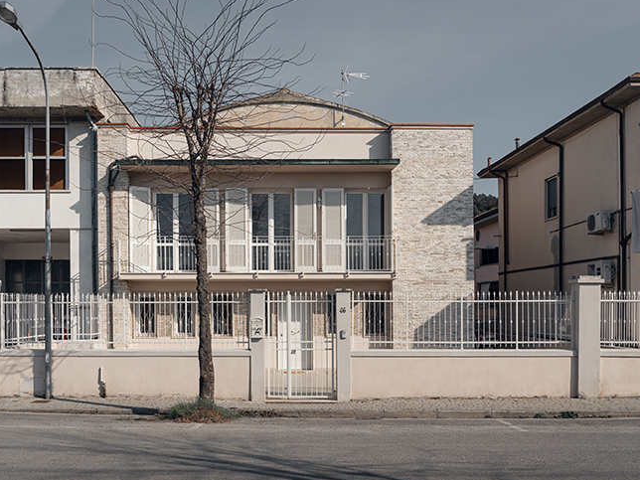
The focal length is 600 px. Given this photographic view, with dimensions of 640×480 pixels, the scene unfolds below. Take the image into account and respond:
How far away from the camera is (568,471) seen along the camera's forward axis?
7.10 m

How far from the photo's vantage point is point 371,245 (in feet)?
57.9

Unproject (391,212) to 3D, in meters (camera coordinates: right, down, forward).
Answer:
(2.06, -0.81, 17.52)

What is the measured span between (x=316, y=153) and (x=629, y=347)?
9.52 m

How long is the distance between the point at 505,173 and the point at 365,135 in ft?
31.6

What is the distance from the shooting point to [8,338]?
13.4 m

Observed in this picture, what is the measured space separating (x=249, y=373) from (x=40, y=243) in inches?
475

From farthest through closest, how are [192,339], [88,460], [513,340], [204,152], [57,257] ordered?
[57,257] > [192,339] > [513,340] > [204,152] > [88,460]

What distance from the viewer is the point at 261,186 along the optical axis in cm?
1771

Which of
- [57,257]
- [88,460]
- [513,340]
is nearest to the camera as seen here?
[88,460]

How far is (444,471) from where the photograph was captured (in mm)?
7109

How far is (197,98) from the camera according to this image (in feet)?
37.2

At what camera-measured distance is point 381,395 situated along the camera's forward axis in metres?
12.5

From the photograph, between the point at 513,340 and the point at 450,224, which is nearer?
the point at 513,340

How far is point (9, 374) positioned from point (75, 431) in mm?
4410

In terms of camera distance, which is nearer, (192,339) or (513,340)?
(513,340)

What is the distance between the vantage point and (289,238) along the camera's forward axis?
58.4 ft

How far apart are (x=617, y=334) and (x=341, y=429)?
6.84 meters

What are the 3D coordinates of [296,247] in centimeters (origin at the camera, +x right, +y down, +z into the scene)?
(-68, 23, 1751)

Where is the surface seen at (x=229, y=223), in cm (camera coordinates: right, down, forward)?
(-267, -50, 1772)

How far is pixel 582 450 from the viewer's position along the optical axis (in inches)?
326

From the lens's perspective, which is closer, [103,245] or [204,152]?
[204,152]

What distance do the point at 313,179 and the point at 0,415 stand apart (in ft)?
33.0
